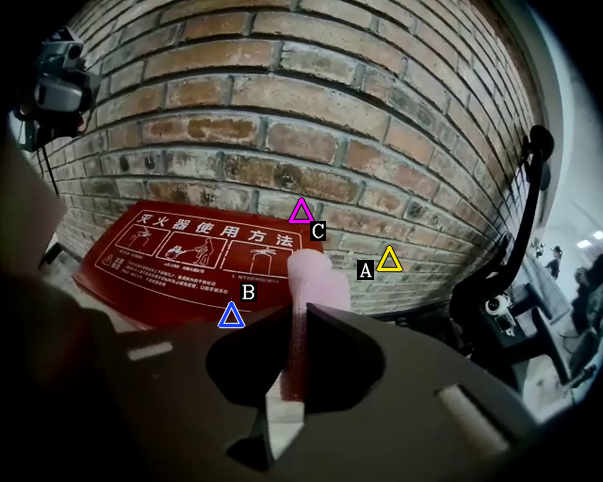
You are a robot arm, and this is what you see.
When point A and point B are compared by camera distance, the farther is point A.
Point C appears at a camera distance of 10.3 inches.
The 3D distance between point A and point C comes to 11.4 inches.
